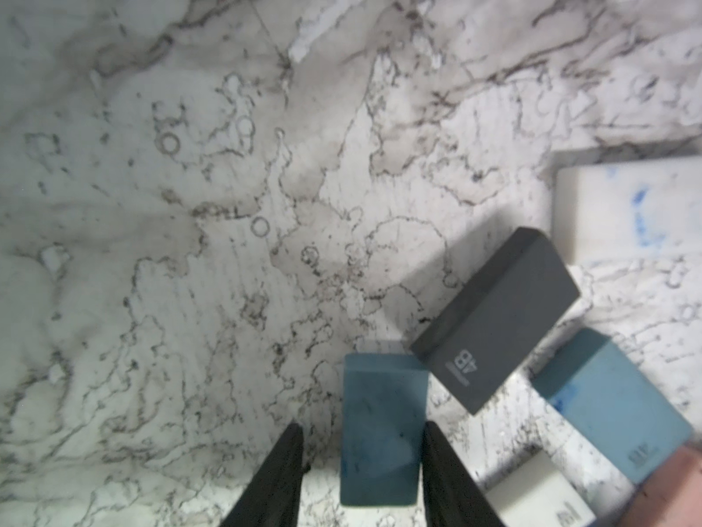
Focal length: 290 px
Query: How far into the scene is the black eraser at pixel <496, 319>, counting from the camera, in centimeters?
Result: The camera is 7.7 centimeters from the black eraser at pixel <496, 319>.
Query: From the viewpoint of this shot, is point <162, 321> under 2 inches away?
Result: no
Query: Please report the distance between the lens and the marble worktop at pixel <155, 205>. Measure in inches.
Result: It's 3.1 inches away.
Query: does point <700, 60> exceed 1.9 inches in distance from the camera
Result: yes
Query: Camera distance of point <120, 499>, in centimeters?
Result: Approximately 9.5 centimeters.
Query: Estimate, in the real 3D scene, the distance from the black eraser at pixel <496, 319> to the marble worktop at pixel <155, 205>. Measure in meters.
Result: Roughly 0.094 meters in a straight line.
